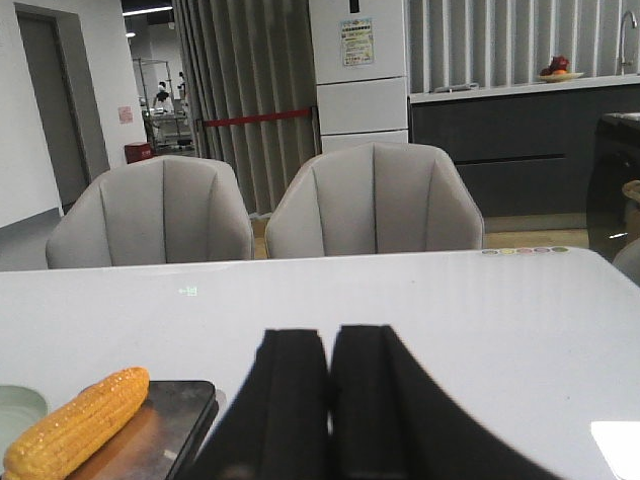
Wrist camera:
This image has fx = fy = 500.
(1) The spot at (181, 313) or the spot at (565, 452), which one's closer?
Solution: spot at (565, 452)
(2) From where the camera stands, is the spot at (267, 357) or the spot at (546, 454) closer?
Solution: spot at (267, 357)
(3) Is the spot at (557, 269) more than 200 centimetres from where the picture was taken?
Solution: No.
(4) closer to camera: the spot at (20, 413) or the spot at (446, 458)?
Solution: spot at (446, 458)
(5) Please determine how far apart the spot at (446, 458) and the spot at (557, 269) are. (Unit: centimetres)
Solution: 77.6
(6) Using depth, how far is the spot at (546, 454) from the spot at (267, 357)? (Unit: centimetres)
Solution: 39.2
